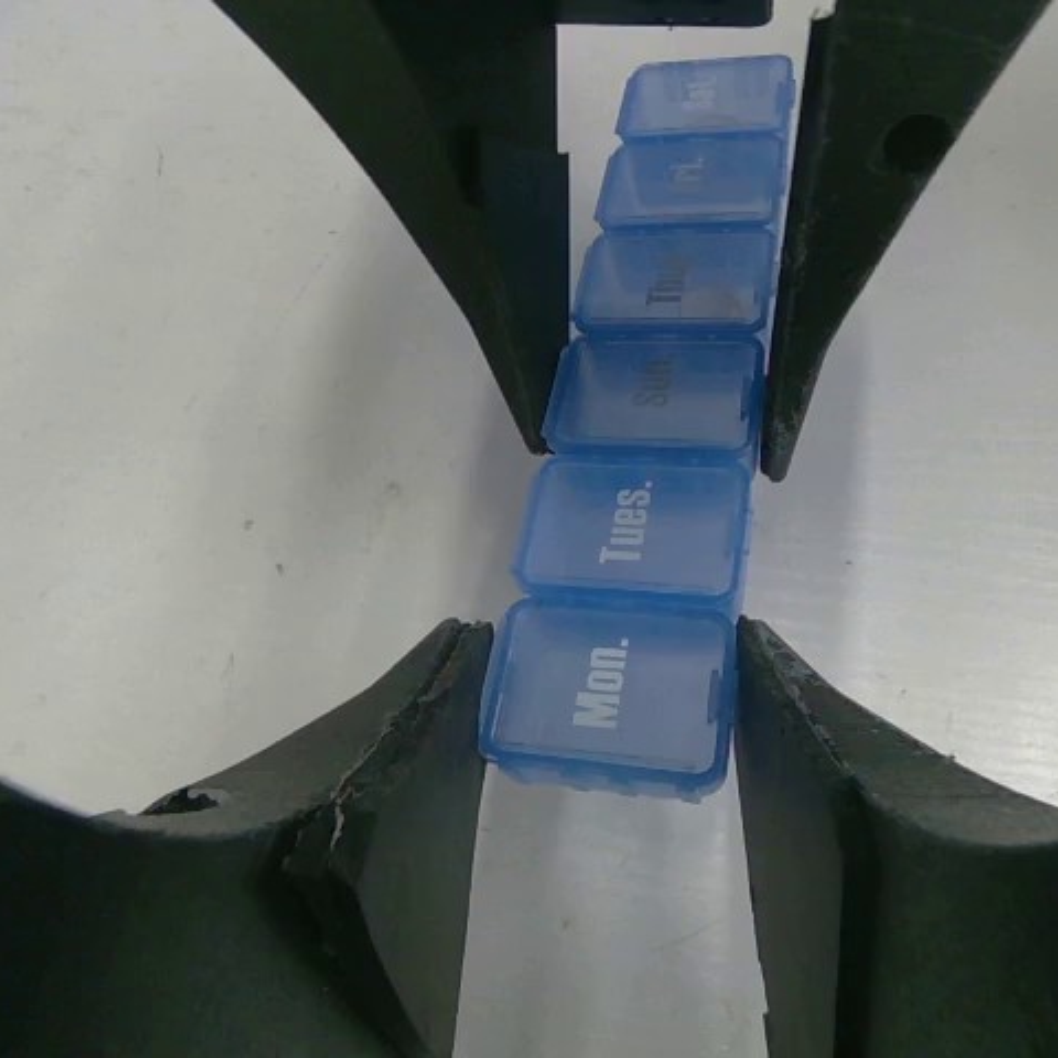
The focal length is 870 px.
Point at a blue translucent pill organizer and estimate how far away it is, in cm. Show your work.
Location: (602, 699)
Endpoints: (599, 788), (617, 612)
Apparent span = √((617 − 599)² + (788 − 612)²) = 177 px
Real span ≈ 2.8 cm
Depth = focal length × real span / apparent span = 870 × 2.8 / 177 = 13.8 cm
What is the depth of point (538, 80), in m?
0.145
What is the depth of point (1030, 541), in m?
0.202
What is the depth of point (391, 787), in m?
0.083
